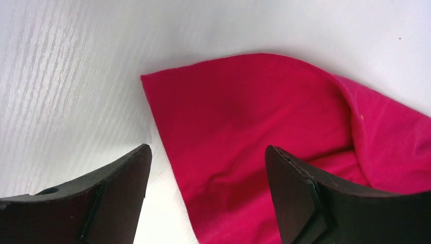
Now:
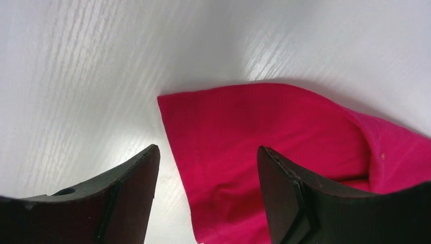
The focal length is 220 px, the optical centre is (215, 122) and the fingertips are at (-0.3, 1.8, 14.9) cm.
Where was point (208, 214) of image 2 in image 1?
[205, 207]
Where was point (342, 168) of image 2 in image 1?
[328, 140]
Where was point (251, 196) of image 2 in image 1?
[246, 182]
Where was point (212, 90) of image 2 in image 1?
[195, 66]
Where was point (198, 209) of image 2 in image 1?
[195, 204]
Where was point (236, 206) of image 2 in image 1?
[232, 196]
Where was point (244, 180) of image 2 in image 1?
[237, 165]
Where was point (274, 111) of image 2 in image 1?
[257, 82]
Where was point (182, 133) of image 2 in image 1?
[170, 118]
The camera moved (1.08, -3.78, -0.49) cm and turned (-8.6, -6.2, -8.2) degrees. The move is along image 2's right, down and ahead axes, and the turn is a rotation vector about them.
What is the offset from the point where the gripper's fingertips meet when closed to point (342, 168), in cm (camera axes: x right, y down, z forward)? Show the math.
In image 1: (328, 140)
Lens distortion: small
Without the rotation = (328, 140) rotated by (8.6, 6.2, 8.2) degrees = (357, 126)
Shift in y = 126 - 168 = -42 px
Pixels from centre = 126 - 122 = 4 px
Depth = (focal length * move down - pixels from centre * move ahead) / shift = (220 * (-3.78) - 4 * (-0.49)) / (-42) = (-831.6 - (-1.96)) / (-42) = -829.64 / (-42) = 19.8 cm
Right of the camera = (x - centre x) * depth / focal length = (342 - 215) * 19.8 / 220 = 11.4 cm
Down from the camera = (y - centre y) * depth / focal length = (168 - 122) * 19.8 / 220 = 4.1 cm
From the fingertips = (right, down, depth) - fingertips = (11.4, 4.1, 19.8) - (-0.3, 1.8, 14.9) = (11.7, 2.3, 4.9) cm
Between the fingers? no
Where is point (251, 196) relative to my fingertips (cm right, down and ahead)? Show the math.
In image 1: (246, 182)
Lens distortion: small
Without the rotation = (246, 182) rotated by (8.6, 6.2, 8.2) degrees = (263, 154)
Shift in y = 154 - 196 = -42 px
Pixels from centre = 154 - 122 = 32 px
Depth = (focal length * move down - pixels from centre * move ahead) / shift = (220 * (-3.78) - 32 * (-0.49)) / (-42) = (-831.6 - (-15.68)) / (-42) = -815.92 / (-42) = 19.4 cm
Right of the camera = (x - centre x) * depth / focal length = (251 - 215) * 19.4 / 220 = 3.2 cm
Down from the camera = (y - centre y) * depth / focal length = (196 - 122) * 19.4 / 220 = 6.5 cm
From the fingertips = (right, down, depth) - fingertips = (3.2, 6.5, 19.4) - (-0.3, 1.8, 14.9) = (3.5, 4.7, 4.5) cm
Between the fingers? no
